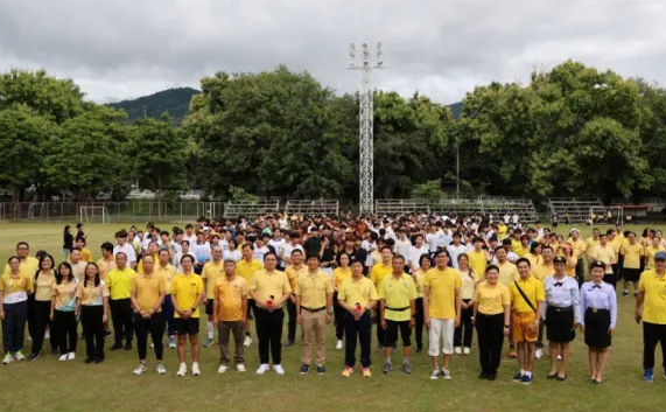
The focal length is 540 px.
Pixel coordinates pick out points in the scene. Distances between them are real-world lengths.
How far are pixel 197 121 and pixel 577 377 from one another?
152 feet

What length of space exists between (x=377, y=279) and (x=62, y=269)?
465 cm

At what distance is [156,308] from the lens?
288 inches

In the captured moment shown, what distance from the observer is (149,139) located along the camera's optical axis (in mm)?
43145

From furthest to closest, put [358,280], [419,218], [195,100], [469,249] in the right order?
[195,100]
[419,218]
[469,249]
[358,280]

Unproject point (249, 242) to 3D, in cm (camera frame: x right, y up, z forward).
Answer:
(-151, -65, 966)

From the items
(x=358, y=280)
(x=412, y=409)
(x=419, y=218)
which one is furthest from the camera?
(x=419, y=218)

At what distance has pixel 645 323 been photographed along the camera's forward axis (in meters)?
6.91

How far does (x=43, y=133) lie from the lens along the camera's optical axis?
147 feet

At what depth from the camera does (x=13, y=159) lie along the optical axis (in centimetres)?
4327

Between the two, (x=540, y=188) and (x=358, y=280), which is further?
(x=540, y=188)

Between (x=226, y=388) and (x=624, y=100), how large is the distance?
40785 millimetres

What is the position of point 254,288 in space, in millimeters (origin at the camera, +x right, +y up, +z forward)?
(-1080, -1144, 7420)

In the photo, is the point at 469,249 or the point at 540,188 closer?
the point at 469,249

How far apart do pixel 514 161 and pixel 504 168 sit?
3.68 feet

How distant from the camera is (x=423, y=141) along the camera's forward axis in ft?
147

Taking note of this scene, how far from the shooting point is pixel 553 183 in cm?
4222

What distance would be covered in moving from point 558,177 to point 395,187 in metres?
12.6

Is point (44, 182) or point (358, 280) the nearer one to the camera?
point (358, 280)

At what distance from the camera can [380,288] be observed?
295 inches

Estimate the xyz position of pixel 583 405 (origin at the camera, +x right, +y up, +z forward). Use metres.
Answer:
(2.89, -2.30, 6.14)

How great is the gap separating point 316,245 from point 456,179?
124 ft

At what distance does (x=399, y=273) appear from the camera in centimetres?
736
